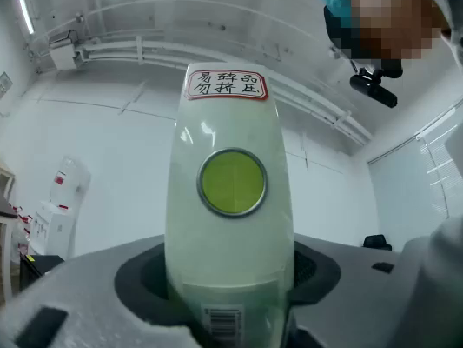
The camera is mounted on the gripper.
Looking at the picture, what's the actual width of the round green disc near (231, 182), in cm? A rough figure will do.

4 cm.

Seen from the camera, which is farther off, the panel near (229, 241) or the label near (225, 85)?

The label.

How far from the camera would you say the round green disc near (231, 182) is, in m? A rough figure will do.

0.08 m.

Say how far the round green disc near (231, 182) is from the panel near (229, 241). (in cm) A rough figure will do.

3 cm.

